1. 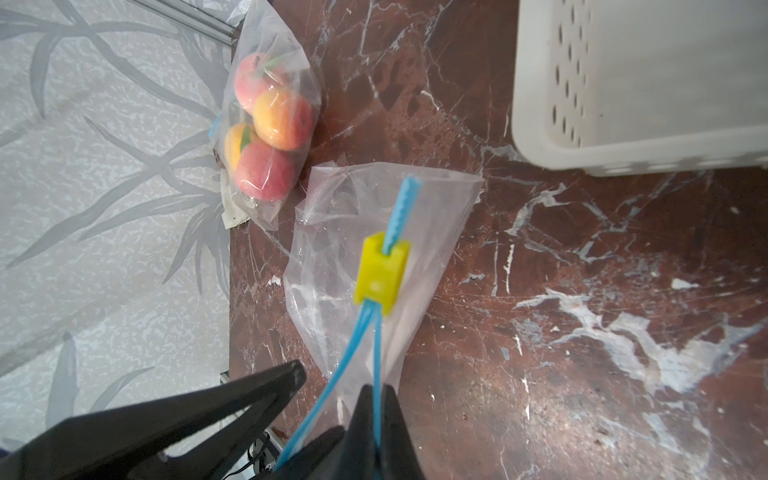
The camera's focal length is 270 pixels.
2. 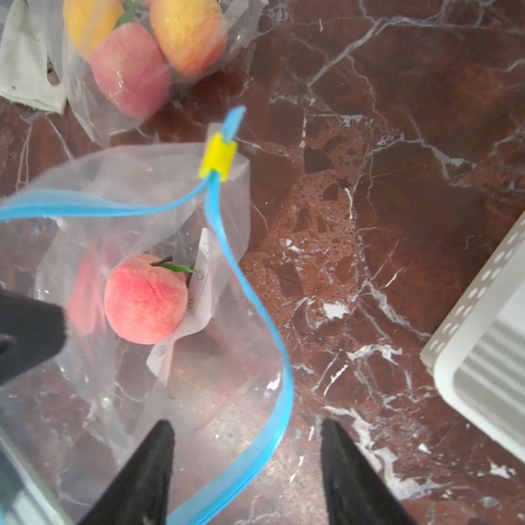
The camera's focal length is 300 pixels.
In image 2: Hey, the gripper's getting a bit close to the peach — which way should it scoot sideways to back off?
right
